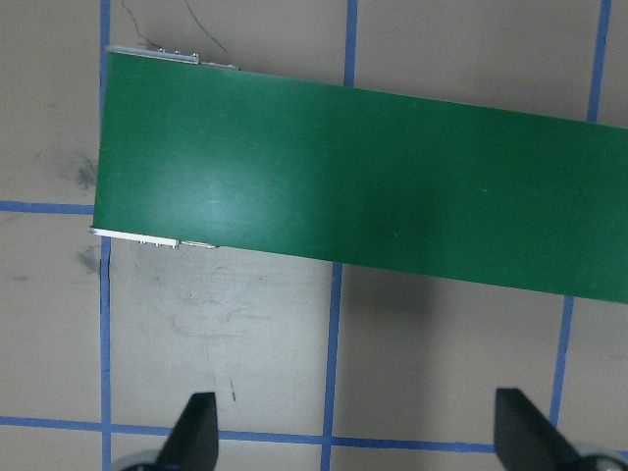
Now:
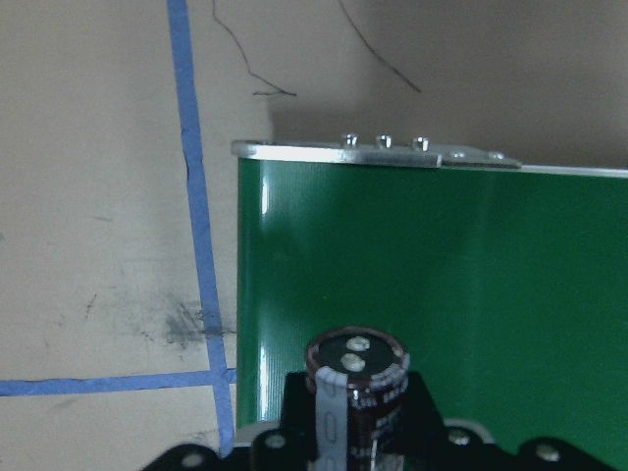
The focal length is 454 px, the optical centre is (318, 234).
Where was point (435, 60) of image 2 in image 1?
[234, 35]
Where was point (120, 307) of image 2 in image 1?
[54, 159]
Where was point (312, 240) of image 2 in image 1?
[137, 97]
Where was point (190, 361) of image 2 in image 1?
[89, 197]
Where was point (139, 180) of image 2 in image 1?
[74, 85]
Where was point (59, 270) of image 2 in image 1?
[24, 133]
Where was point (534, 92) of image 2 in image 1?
[287, 56]
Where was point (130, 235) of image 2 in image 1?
[65, 116]
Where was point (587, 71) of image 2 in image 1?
[316, 47]
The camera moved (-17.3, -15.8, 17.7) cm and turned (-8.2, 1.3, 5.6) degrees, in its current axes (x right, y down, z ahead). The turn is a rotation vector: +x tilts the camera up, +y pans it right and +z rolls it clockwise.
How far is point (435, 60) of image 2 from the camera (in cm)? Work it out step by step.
Match in image 1: (234, 35)
Lens distortion: small
With the camera's turn undone = (234, 35) rotated by (8.2, -1.3, -5.6) degrees = (192, -39)
Disparity in x = 192 − 435 = -243 px
Pixels from centre = 192 − 318 = -126 px
Depth = (focal length × move right − pixels from centre × move ahead) / disparity = (454 × (-17.3) − (-126) × 17.7) / (-243) = (-7854.2 − (-2230.2)) / (-243) = -5624 / (-243) = 23.1 cm
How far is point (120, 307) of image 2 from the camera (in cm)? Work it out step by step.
Match in image 1: (54, 159)
Lens distortion: small
With the camera's turn undone = (54, 159) rotated by (8.2, -1.3, -5.6) degrees = (22, 117)
Disparity in y = 117 − 307 = -190 px
Pixels from centre = 117 − 234 = -117 px
Depth = (focal length × move down − pixels from centre × move ahead) / disparity = (454 × (-15.8) − (-117) × 17.7) / (-190) = (-7173.2 − (-2070.9)) / (-190) = -5102.3 / (-190) = 26.9 cm
